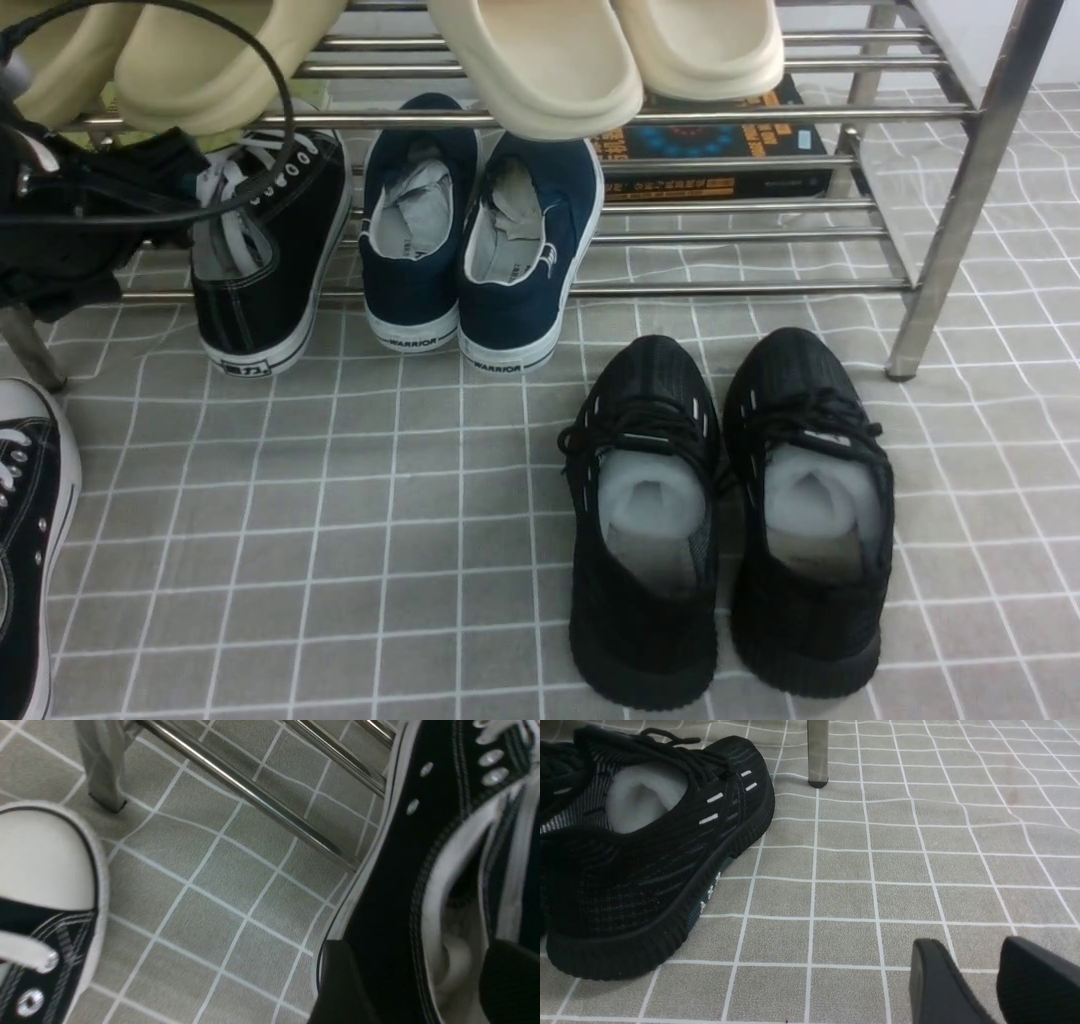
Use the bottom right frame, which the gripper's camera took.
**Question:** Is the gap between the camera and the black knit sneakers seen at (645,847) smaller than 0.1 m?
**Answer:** no

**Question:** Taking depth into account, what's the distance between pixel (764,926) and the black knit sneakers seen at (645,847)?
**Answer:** roughly 0.10 m

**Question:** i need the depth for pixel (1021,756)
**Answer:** The depth is 0.50 m.

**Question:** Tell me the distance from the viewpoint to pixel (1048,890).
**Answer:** It's roughly 0.32 m from the lens.

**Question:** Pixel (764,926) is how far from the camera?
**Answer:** Maybe 0.30 m.

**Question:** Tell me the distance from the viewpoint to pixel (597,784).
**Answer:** It's roughly 0.30 m from the lens.

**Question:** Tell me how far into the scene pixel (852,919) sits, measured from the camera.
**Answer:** Roughly 0.30 m from the viewpoint.

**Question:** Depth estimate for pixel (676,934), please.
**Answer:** About 0.27 m.

